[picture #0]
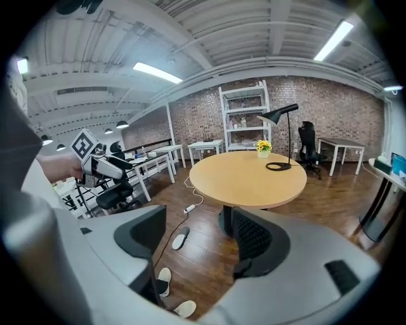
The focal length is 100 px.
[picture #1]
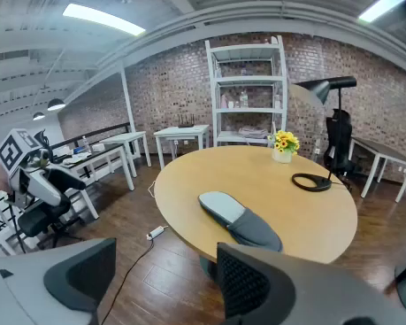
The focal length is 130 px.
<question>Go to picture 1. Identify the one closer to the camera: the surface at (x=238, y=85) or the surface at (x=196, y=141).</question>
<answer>The surface at (x=238, y=85).</answer>
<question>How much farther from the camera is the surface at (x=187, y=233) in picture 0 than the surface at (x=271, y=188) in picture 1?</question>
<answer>0.43 metres.</answer>
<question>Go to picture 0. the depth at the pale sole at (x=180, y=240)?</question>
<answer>Roughly 0.91 metres.</answer>
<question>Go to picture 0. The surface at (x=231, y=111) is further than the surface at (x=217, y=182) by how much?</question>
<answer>Roughly 1.38 metres.</answer>
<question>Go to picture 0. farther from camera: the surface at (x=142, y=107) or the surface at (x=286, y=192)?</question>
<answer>The surface at (x=142, y=107).</answer>
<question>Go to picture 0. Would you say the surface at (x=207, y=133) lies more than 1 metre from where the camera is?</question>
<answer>Yep.</answer>
